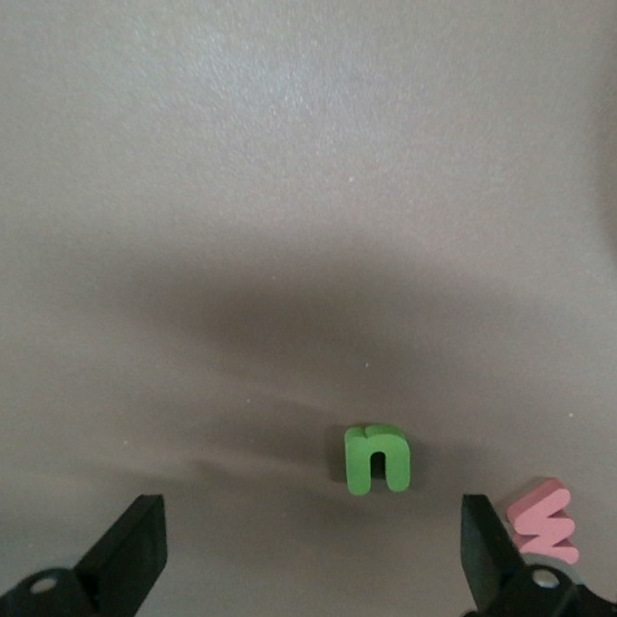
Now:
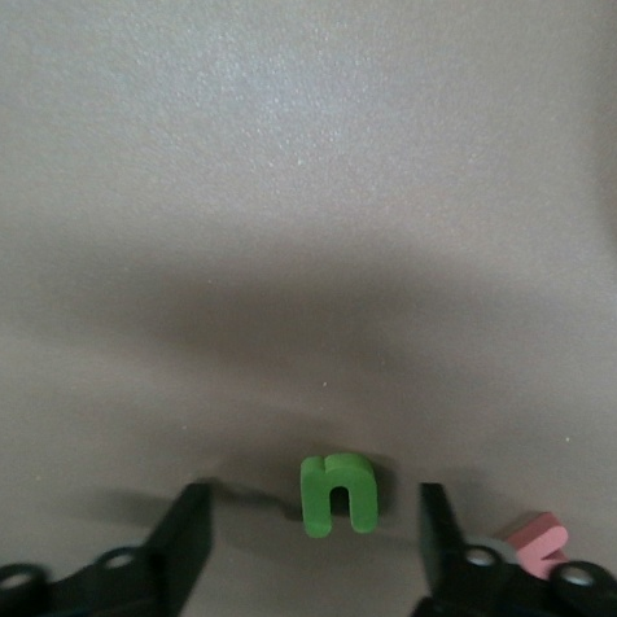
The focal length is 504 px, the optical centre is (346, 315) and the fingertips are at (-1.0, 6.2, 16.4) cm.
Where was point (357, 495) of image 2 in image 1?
[392, 460]
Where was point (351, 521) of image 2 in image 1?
[387, 482]
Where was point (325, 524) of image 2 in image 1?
[366, 483]
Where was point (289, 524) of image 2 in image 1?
[333, 484]
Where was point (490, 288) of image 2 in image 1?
[507, 286]
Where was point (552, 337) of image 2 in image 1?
[559, 327]
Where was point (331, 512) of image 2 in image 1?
[370, 473]
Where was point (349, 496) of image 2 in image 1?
[385, 460]
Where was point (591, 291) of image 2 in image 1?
[593, 288]
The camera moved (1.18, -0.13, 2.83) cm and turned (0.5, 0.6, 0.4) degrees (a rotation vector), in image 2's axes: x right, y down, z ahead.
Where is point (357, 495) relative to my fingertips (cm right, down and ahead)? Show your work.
Match in image 1: (392, 460)
Lens distortion: small
Corrected for the turn = (392, 460) rotated by (-0.5, -0.6, -0.4) degrees = (388, 464)
Parallax in x = 388 - 357 = 31 px
Pixels from centre = 388 - 346 = 42 px
Depth = (focal length * move right - pixels from centre * move ahead) / parallax = (504 * 1.18 - 42 * 2.83) / 31 = (594.72 - 118.86) / 31 = 475.86 / 31 = 15.4 cm
Right of the camera = (x - centre x) * depth / focal length = (357 - 346) * 15.4 / 504 = 0.3 cm
Down from the camera = (y - centre y) * depth / focal length = (495 - 315) * 15.4 / 504 = 5.5 cm
From the fingertips = (right, down, depth) - fingertips = (0.3, 5.5, 15.4) - (-1.0, 6.2, 16.4) = (1.3, -0.7, -1.0) cm
Between the fingers? yes
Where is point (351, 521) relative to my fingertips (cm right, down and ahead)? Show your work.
Match in image 1: (387, 482)
Lens distortion: small
Corrected for the turn = (387, 482) rotated by (-0.5, -0.6, -0.4) degrees = (383, 486)
Parallax in y = 486 - 521 = -35 px
Pixels from centre = 486 - 315 = 171 px
Depth = (focal length * move down - pixels from centre * move ahead) / parallax = (504 * (-0.13) - 171 * 2.83) / (-35) = (-65.52 - 483.93) / (-35) = -549.45 / (-35) = 15.7 cm
Right of the camera = (x - centre x) * depth / focal length = (351 - 346) * 15.7 / 504 = 0.2 cm
Down from the camera = (y - centre y) * depth / focal length = (521 - 315) * 15.7 / 504 = 6.4 cm
From the fingertips = (right, down, depth) - fingertips = (0.2, 6.4, 15.7) - (-1.0, 6.2, 16.4) = (1.2, 0.2, -0.7) cm
Between the fingers? yes
